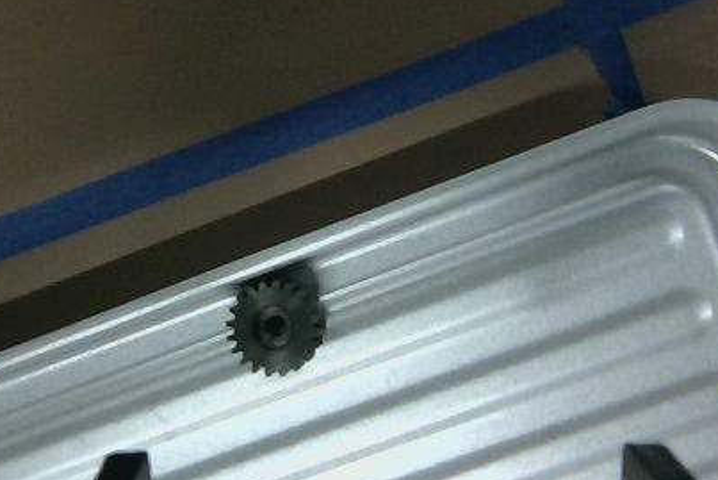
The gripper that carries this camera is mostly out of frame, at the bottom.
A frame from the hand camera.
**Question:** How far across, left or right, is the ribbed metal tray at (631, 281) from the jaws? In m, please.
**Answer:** 0.061 m right

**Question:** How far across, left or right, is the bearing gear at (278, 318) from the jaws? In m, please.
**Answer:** 0.022 m left

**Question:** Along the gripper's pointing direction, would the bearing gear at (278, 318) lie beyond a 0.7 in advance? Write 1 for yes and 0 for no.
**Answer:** 1

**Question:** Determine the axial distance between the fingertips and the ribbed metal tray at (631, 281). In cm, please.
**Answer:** 3.9 cm

